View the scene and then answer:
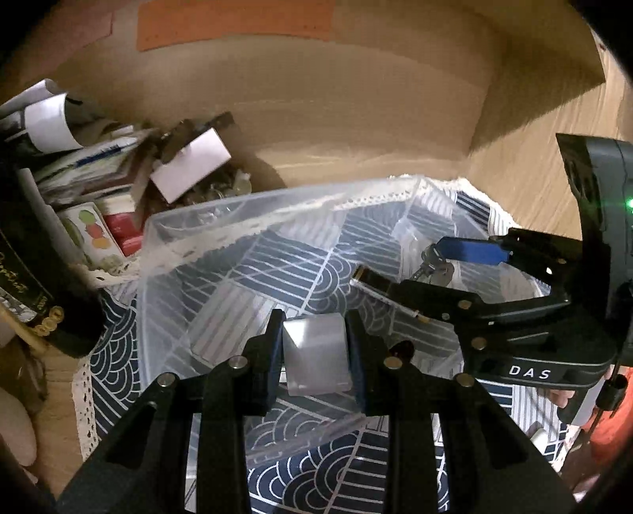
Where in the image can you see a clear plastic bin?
(190, 221)

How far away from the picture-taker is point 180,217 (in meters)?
0.154

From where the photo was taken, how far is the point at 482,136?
1.100ft

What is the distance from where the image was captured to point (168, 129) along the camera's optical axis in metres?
0.205

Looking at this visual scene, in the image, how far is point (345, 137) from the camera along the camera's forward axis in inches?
11.67

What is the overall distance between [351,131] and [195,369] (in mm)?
318

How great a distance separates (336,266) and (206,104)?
0.221m

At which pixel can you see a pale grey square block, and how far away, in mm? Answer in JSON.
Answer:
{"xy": [316, 356], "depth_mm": 98}

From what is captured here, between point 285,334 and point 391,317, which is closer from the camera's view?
point 285,334

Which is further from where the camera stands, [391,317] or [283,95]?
[283,95]

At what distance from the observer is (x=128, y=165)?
0.442ft

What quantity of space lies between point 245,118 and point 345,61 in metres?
0.137

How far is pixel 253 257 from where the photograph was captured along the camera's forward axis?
22.5 cm

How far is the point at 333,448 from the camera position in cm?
12.1

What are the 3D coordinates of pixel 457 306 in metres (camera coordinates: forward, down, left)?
(0.107, 0.026, -0.072)

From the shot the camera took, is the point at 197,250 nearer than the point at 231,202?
No

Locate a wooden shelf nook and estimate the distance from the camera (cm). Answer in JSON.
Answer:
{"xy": [336, 106], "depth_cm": 26.0}

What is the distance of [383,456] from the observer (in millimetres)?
118

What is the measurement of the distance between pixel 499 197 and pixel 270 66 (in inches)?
16.48

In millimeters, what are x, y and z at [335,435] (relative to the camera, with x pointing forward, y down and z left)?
(127, 117, -13)
